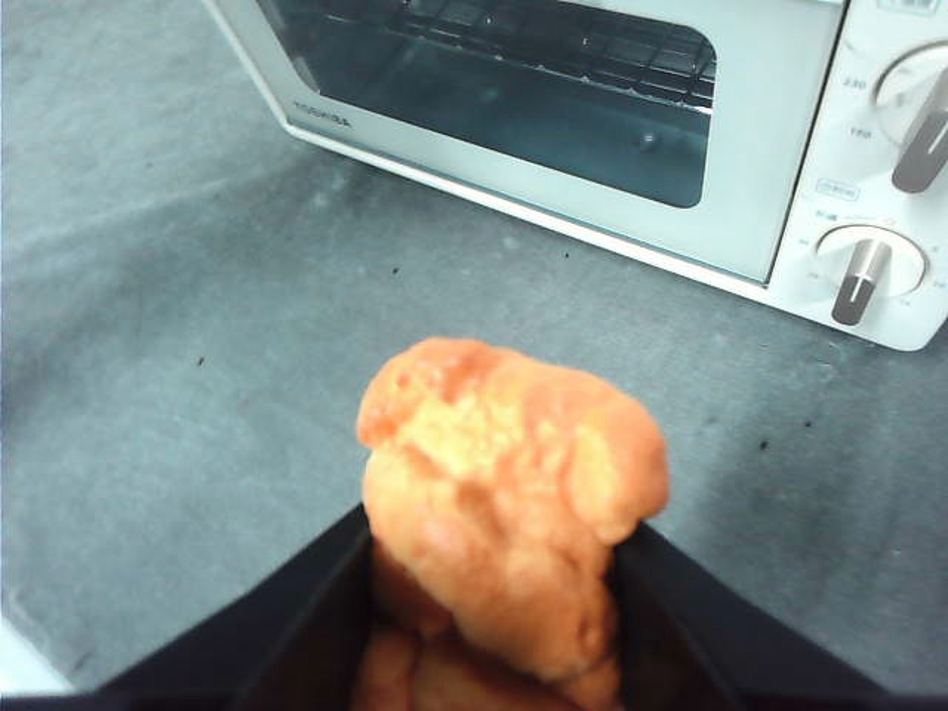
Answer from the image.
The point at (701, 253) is 45 mm above the table.
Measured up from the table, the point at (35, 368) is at 0 mm.
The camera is 304 mm above the table.
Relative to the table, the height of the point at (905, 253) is 91 mm.
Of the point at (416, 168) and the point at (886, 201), the point at (416, 168) is lower.
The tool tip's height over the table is 183 mm.
